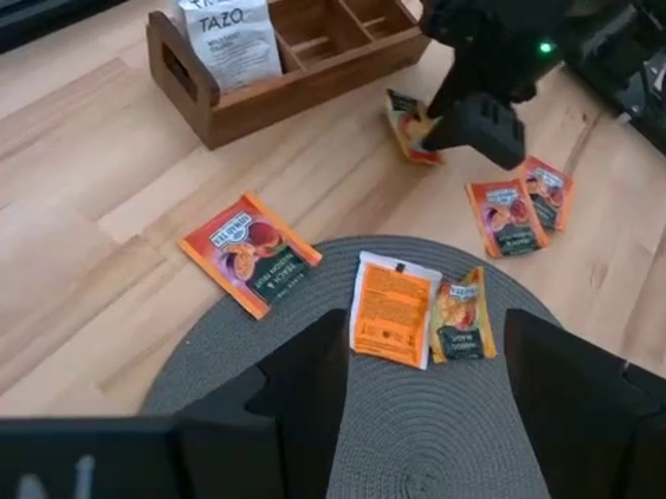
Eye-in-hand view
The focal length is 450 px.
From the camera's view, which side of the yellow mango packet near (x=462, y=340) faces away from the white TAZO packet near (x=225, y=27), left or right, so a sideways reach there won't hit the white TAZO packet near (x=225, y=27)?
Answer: right
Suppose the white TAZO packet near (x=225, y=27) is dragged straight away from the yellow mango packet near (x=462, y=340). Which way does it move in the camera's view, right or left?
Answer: left
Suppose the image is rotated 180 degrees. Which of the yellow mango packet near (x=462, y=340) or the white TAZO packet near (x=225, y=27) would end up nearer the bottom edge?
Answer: the white TAZO packet
